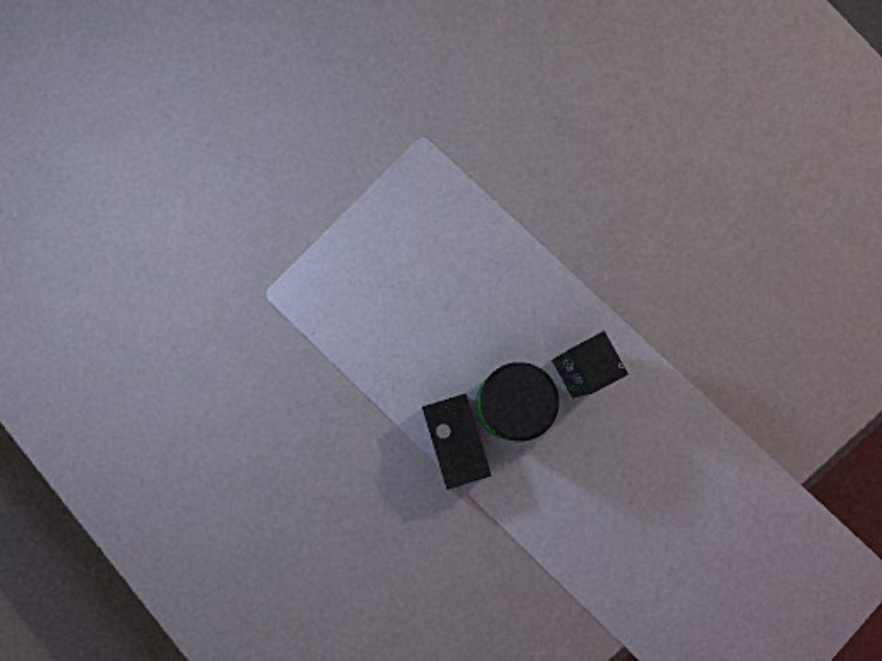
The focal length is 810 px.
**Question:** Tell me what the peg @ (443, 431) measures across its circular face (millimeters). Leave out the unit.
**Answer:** 14

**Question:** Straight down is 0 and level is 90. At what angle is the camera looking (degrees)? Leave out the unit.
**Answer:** 7

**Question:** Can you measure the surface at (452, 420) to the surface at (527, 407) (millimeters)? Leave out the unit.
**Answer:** 93

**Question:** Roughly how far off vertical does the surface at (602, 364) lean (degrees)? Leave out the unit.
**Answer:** 90

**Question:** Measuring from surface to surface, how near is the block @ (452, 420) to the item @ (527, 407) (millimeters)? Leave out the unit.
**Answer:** 6

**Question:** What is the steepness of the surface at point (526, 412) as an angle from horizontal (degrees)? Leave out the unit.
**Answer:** 0

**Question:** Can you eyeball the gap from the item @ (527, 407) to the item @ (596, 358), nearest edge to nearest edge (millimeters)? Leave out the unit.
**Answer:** 25

